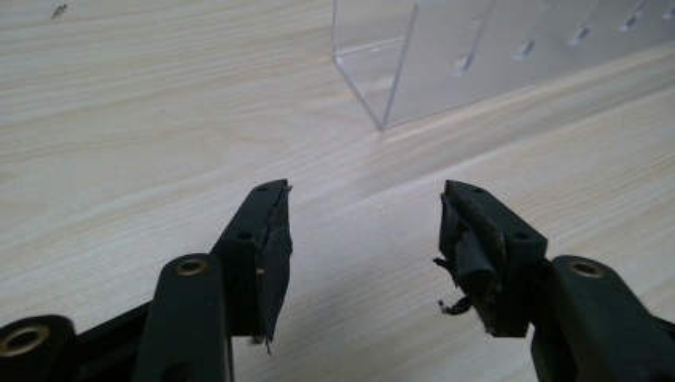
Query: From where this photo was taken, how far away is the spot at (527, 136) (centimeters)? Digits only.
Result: 18.8
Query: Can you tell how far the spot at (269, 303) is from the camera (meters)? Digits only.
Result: 0.079
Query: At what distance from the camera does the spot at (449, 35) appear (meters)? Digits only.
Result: 0.139
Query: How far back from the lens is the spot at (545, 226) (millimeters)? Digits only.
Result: 159
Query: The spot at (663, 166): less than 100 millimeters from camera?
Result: No
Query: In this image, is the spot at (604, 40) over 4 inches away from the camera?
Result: Yes
